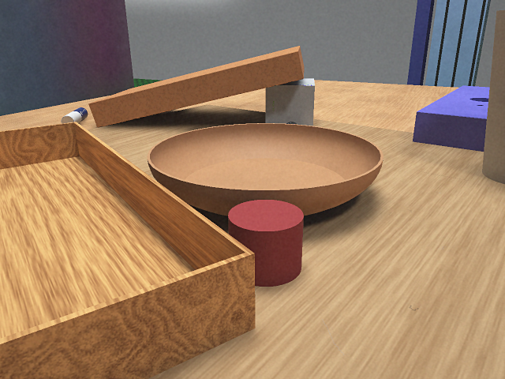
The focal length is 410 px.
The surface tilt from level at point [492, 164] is 85 degrees.
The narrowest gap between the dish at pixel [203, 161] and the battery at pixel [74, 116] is 0.207 m.
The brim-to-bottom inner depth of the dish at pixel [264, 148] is 0.024 m.
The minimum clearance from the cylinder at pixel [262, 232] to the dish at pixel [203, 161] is 0.005 m.
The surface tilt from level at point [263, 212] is 0 degrees.
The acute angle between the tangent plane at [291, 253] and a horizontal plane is 90 degrees.
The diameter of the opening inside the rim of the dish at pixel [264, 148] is 0.146 m.
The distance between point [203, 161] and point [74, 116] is 0.228 m.
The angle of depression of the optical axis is 22 degrees.
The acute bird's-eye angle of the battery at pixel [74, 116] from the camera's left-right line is 86 degrees.
